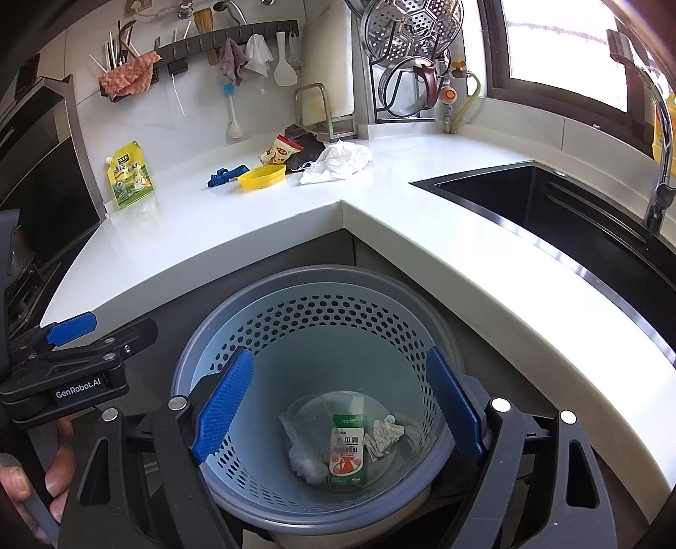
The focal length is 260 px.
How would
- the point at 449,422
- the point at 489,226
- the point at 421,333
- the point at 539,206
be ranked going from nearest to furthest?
1. the point at 449,422
2. the point at 489,226
3. the point at 421,333
4. the point at 539,206

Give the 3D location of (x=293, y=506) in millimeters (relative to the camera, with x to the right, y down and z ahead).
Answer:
(-39, 185, 160)

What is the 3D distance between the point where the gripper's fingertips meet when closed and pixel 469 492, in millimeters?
92

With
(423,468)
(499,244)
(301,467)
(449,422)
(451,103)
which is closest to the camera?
(449,422)

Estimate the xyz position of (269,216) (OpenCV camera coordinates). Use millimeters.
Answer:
(-76, -79, 269)

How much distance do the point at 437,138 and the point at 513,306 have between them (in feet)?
2.003

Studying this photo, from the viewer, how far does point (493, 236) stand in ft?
0.648

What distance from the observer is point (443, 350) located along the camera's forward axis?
20.1 cm

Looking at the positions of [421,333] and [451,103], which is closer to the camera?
[421,333]

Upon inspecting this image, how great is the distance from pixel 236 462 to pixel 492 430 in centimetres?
25.5

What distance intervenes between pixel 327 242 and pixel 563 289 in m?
0.257

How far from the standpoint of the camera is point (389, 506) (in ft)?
0.383

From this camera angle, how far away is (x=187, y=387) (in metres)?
0.208

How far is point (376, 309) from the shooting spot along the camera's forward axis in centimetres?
29.5

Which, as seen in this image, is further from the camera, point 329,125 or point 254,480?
point 329,125

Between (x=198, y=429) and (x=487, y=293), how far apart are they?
0.556ft

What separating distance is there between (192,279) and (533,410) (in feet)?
1.115

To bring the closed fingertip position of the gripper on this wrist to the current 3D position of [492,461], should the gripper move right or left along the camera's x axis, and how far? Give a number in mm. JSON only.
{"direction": "right", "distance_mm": 38}

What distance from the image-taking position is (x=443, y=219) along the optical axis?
225mm

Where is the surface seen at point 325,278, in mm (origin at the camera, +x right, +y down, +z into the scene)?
(-17, -12, 296)

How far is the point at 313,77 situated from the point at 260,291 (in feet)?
2.018

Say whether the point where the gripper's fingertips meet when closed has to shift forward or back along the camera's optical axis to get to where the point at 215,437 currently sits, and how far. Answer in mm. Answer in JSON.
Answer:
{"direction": "back", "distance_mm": 59}

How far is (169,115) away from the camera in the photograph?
498 millimetres

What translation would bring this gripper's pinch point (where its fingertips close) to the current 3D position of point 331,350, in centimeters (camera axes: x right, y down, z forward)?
(-1.4, 5.4, 23.9)

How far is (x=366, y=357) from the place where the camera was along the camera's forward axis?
0.354 metres

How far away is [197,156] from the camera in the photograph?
2.020ft

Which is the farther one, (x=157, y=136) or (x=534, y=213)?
(x=157, y=136)
